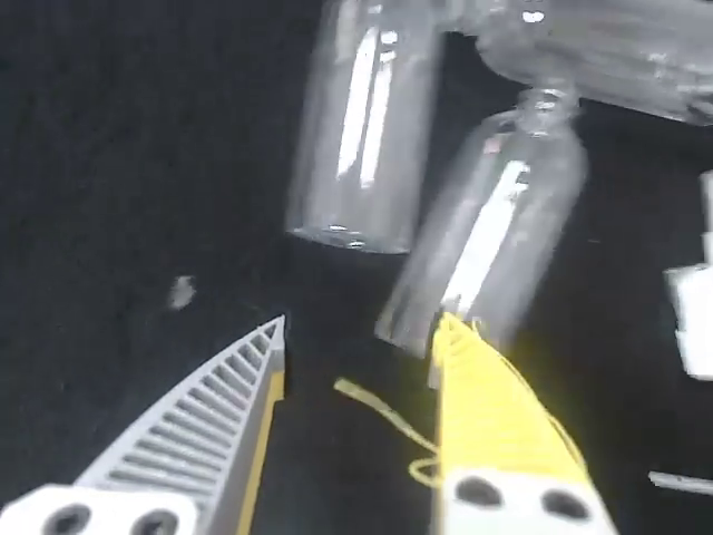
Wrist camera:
Determine whether the spot at (560, 66) or the spot at (489, 383) is closer to the camera.
Answer: spot at (489, 383)
Determine whether the spot at (383, 165) or the spot at (177, 458) is closer to the camera.
Answer: spot at (177, 458)
Determine whether the spot at (350, 200) or the spot at (370, 450) is closer to the camera.
Answer: spot at (350, 200)
What distance is there between the spot at (560, 66) and the spot at (380, 146), in inches?
Answer: 3.3
Report the depth value at the spot at (380, 146). [inches]
Answer: 6.4
Please compute the straight-line distance between the spot at (350, 200) and the spot at (489, 383). [inches]
Answer: 3.1
Now find how far the spot at (177, 458) is from the spot at (383, 165). [inches]
Answer: 4.3
